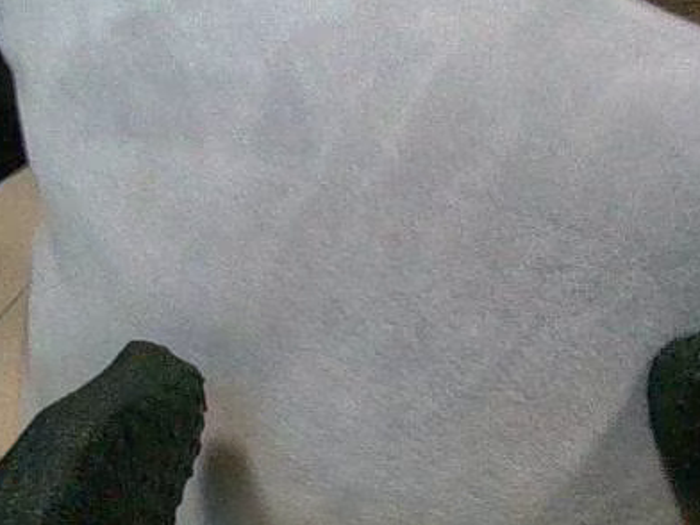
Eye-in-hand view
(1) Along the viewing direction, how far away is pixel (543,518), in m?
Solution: about 0.104 meters
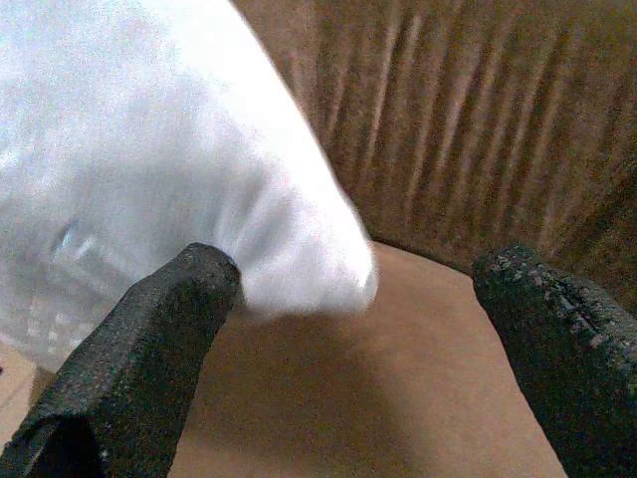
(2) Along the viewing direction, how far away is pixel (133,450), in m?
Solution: about 0.059 meters
